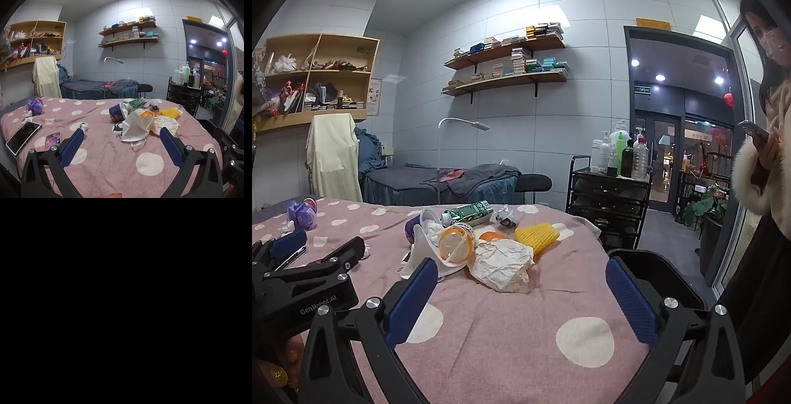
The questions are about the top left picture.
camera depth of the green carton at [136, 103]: 47.4cm.
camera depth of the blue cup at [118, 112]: 37.4cm.
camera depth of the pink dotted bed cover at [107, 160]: 20.1cm.
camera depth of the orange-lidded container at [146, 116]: 30.5cm.
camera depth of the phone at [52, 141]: 25.0cm.
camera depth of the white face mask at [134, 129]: 28.0cm.
